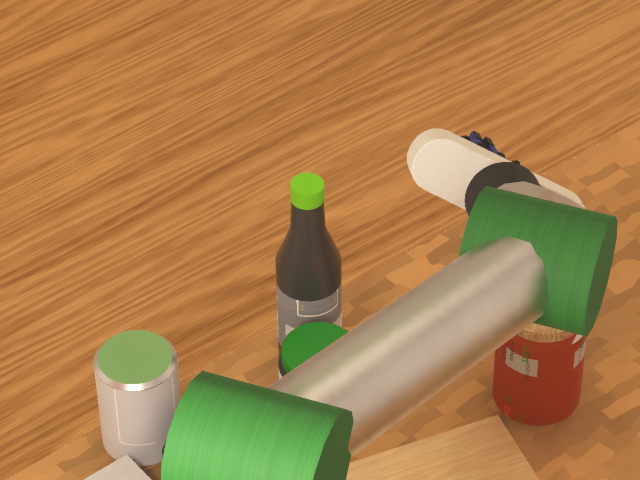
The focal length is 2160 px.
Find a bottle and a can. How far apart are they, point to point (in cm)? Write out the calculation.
Bottle: at (307, 262), depth ≈ 192.9 cm
Can: at (136, 394), depth ≈ 189.1 cm
Difference across the image ≈ 18.9 cm
Depth difference = 192.9 - 189.1 = 3.8 cm
Straight-line distance = √(difference across the image² + depth difference²) = √(18.9² + 3.8²) = 19.3 cm
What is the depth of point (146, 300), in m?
2.976
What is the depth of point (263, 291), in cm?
298.7
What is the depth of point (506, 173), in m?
1.639
